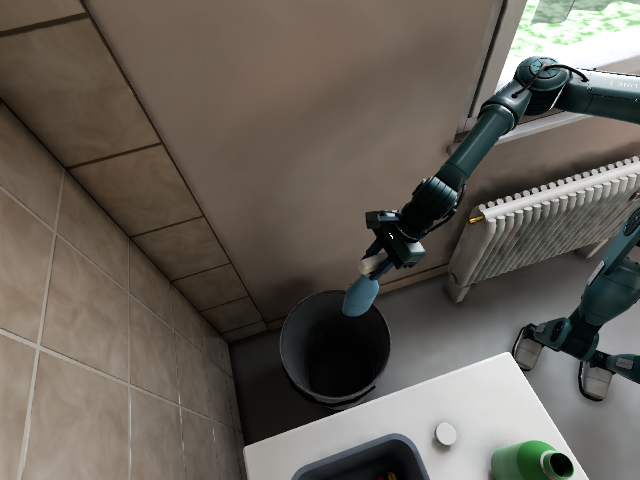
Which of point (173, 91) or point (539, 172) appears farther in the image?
point (539, 172)

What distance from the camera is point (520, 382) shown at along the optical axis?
0.703 meters

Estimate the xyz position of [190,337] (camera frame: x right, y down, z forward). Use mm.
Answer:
(-430, 324, 1187)

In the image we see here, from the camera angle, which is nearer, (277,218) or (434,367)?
(277,218)

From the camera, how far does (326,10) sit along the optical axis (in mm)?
653

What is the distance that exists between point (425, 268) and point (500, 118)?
1.144 meters

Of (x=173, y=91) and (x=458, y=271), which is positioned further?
(x=458, y=271)

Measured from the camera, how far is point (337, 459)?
0.563 metres

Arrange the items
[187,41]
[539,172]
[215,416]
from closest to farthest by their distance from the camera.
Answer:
1. [187,41]
2. [215,416]
3. [539,172]

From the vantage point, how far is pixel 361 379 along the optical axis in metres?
1.534

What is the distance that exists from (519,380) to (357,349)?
3.118 feet

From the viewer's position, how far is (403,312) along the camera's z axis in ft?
5.543

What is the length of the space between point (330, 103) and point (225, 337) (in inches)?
46.80

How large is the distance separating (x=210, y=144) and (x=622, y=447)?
5.806 ft

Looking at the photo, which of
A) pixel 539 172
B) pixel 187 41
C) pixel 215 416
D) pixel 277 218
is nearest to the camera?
pixel 187 41

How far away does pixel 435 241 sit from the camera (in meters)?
1.510

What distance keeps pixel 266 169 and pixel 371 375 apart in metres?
1.050

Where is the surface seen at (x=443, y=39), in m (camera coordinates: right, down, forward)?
(0.267, -0.433, 0.772)

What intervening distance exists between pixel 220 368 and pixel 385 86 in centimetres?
119.6

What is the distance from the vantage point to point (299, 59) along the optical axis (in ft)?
2.329

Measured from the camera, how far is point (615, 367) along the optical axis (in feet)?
4.106

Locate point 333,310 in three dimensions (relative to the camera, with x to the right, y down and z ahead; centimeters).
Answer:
(5.2, 27.1, 137.1)

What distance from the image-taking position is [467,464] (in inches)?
25.05
